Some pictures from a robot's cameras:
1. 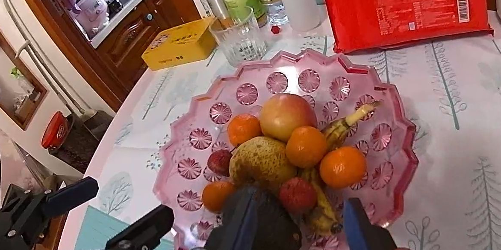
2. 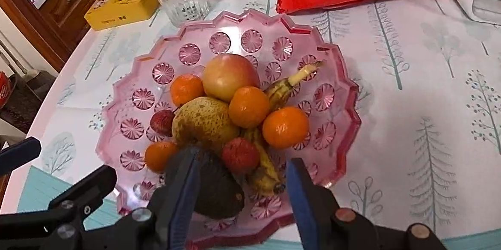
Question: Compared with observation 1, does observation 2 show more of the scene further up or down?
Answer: Down.

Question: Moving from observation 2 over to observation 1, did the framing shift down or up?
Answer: Up.

